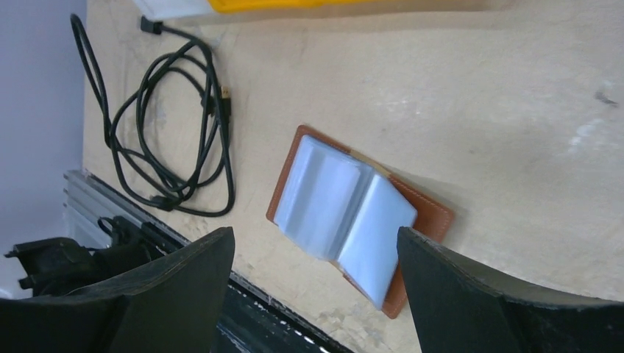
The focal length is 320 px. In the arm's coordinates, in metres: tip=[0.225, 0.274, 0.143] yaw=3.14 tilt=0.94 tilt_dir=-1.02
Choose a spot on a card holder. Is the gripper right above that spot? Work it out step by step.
Card holder: at (436, 216)
Going straight down, the gripper lands at: (401, 209)
Gap right in the image ≈ 0.023 m
Gap up in the image ≈ -0.005 m
Image right, in the arm's axes = (cos(yaw), sin(yaw)) = (cos(3.14), sin(3.14)) = (-1.000, 0.002)
Image up, in the arm's axes = (-sin(yaw), cos(yaw)) = (-0.002, -1.000)
Move = gap right × image right + gap up × image up = 0.023 × (-1.000, 0.002) + (-0.005) × (-0.002, -1.000) = (-0.023, 0.005) m
Goal = tip + move = (0.225, 0.274) + (-0.023, 0.005) = (0.202, 0.279) m
Distance to move = √((-0.023)² + 0.005²) = 0.024 m
Lined up (within 0.02 m)? 0.024 ≥ 0.02, so no
